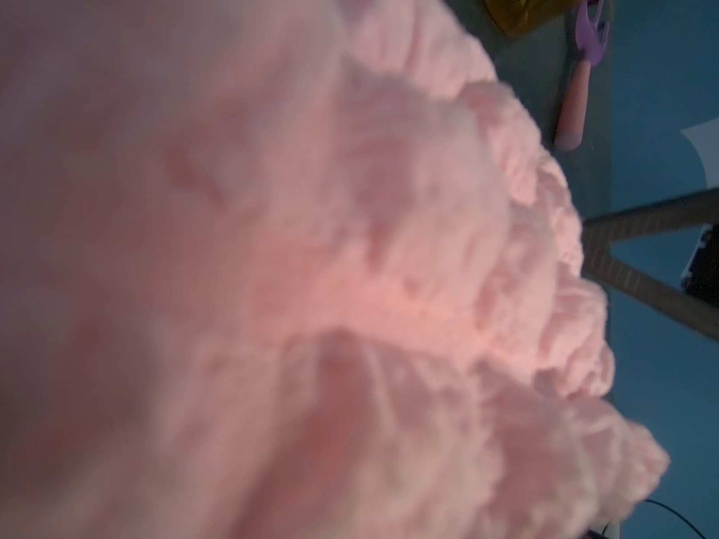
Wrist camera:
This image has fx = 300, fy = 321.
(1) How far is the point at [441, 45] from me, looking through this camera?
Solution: The depth is 2.6 inches.
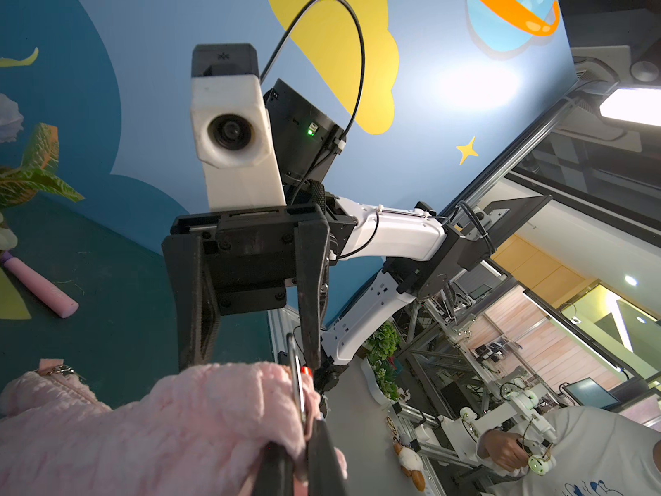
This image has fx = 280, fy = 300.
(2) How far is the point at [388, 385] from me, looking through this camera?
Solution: The depth is 31.8 inches.
